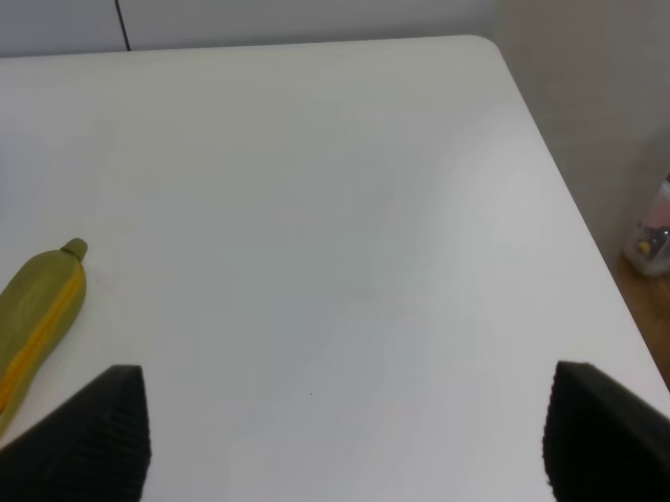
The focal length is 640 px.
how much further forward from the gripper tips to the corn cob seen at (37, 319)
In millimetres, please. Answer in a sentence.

The remaining forward travel before the fingers are even with the corn cob seen at (37, 319) is 280 mm.

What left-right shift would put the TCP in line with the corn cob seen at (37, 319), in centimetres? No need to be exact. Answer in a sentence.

Taken left-right from the claw, the corn cob seen at (37, 319) is located 19 cm to the left.

